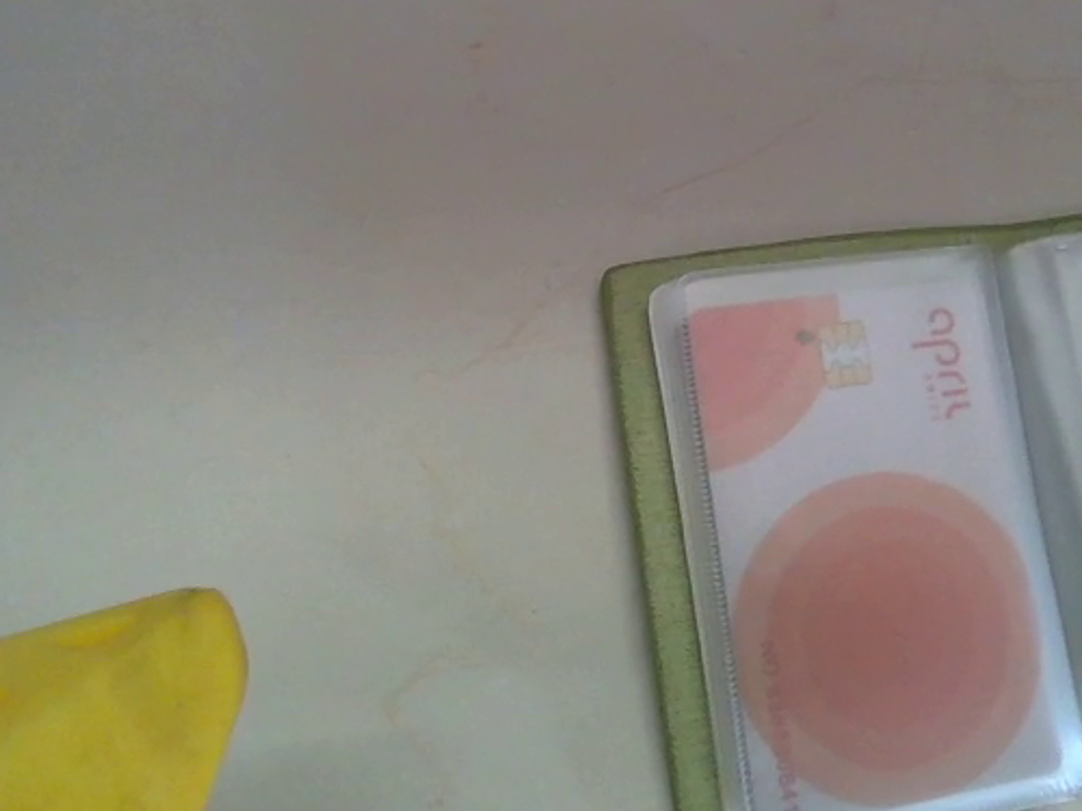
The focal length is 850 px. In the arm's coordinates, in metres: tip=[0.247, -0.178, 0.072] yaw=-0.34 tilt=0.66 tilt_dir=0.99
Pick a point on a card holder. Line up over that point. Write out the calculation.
Card holder: pixel (635, 511)
Where the gripper would land: (603, 574)
Gap right in the picture: about 0.006 m
Gap up in the picture: about 0.011 m
Picture right, in the arm's axes = (cos(yaw), sin(yaw)) = (cos(-0.34), sin(-0.34)) = (0.943, -0.333)
Picture up, in the arm's axes = (-sin(yaw), cos(yaw)) = (0.333, 0.943)
Move = gap right * picture right + gap up * picture up = 0.006 * (0.943, -0.333) + 0.011 * (0.333, 0.943) = (0.009, 0.008) m
Target = tip + move = (0.247, -0.178) + (0.009, 0.008) = (0.256, -0.170) m
Length of the move = sqrt(0.009^2 + 0.008^2) = 0.012 m
Lined up before the move (within 0.02 m)? 0.012 < 0.02, so yes
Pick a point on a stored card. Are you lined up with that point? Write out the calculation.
Stored card: pixel (877, 543)
Where the gripper would land: (603, 574)
Gap right in the picture: about 0.046 m
Gap up in the picture: about 0.005 m
Picture right, in the arm's axes = (cos(yaw), sin(yaw)) = (cos(-0.34), sin(-0.34)) = (0.943, -0.333)
Picture up, in the arm's axes = (-sin(yaw), cos(yaw)) = (0.333, 0.943)
Move = gap right * picture right + gap up * picture up = 0.046 * (0.943, -0.333) + 0.005 * (0.333, 0.943) = (0.045, -0.011) m
Target = tip + move = (0.247, -0.178) + (0.045, -0.011) = (0.292, -0.189) m
Length of the move = sqrt(0.045^2 + (-0.011)^2) = 0.046 m
Lined up (within 0.02 m)? 0.046 >= 0.02, so no
